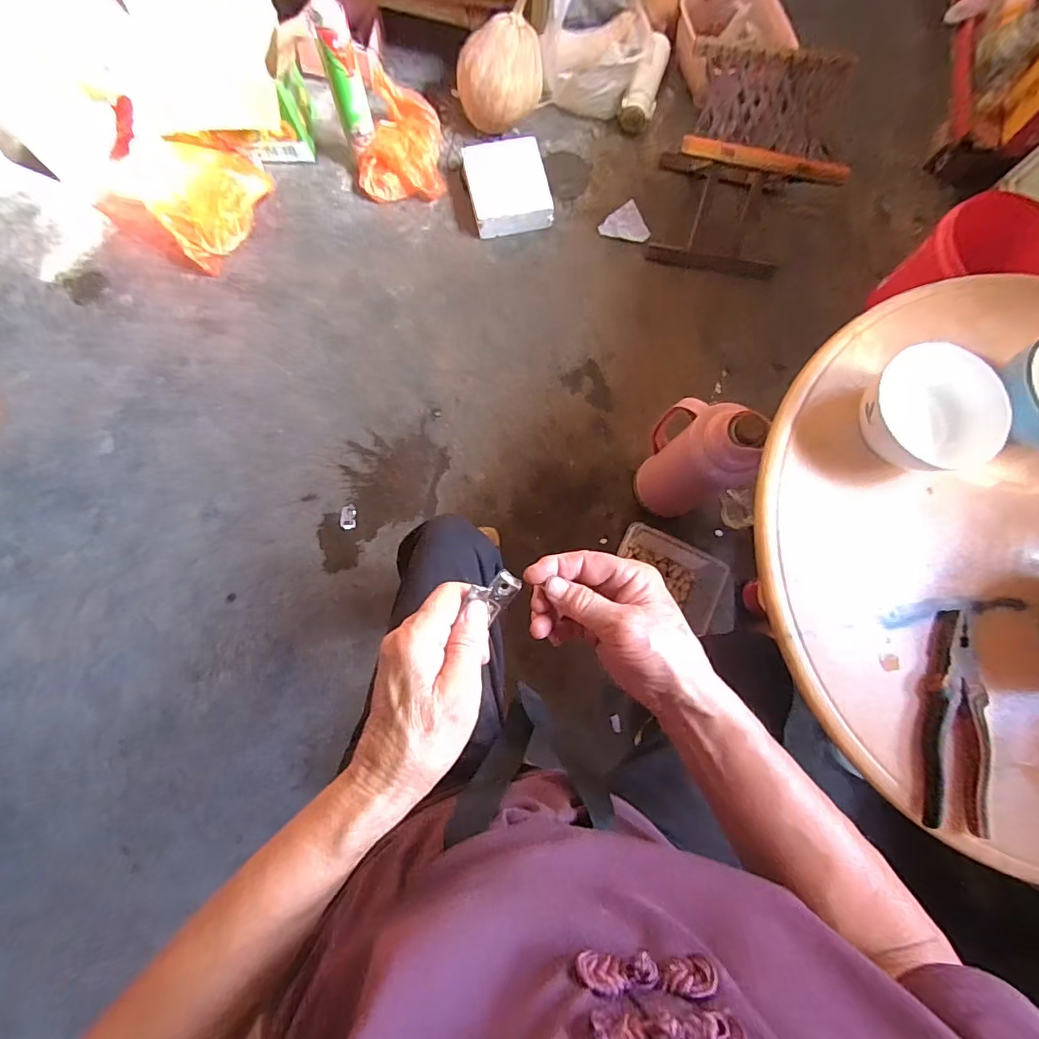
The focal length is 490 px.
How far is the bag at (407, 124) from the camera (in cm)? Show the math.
Edge pixels: (375, 60), (379, 203)
Real size parallel to the image plane ≈ 31.2 cm
Size in the image = √((379 - 375)² + (203 - 60)²) = 143 px
Distance from the camera = focal length · real size / size in the image = 490 · 31.2 / 143 = 106.9 cm
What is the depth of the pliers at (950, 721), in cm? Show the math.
Edge pixels: (970, 608), (965, 826)
Real size parallel to the image plane ≈ 20.6 cm
Size in the image = √((970 - 965)² + (826 - 608)²) = 218 px
Distance from the camera = focal length · real size / size in the image = 490 · 20.6 / 218 = 46.3 cm
